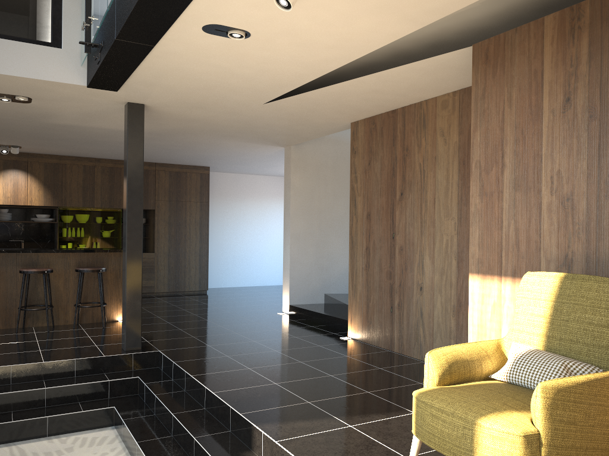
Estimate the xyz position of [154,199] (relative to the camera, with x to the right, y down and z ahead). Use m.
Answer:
(-3.03, -0.73, 10.67)

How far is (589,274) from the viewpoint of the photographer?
3.05 m

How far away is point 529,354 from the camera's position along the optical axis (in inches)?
112

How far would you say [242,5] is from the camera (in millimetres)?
3231

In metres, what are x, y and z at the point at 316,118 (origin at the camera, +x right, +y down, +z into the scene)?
(0.15, -1.41, 6.37)

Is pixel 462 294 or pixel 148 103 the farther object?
pixel 148 103

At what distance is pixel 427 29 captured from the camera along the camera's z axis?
14.4 ft

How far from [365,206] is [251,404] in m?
3.05

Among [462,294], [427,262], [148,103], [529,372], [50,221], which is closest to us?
[529,372]

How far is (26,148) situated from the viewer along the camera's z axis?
9006 millimetres

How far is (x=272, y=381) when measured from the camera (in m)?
4.61

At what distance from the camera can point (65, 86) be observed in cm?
510

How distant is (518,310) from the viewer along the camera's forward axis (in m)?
3.14

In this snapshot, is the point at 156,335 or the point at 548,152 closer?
the point at 548,152

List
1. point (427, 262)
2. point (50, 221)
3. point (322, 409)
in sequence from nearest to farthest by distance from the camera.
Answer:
point (322, 409), point (427, 262), point (50, 221)

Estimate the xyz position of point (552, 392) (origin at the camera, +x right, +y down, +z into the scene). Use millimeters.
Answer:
(1065, 679, 2268)

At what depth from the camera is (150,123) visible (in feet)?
22.4

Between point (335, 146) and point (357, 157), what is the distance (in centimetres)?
223

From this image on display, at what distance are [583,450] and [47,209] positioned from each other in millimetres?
10366

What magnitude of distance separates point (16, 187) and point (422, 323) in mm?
7738

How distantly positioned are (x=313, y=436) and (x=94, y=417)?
2539 millimetres

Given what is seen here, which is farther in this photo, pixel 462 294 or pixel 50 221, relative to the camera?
pixel 50 221

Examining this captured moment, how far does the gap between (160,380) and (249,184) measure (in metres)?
7.88
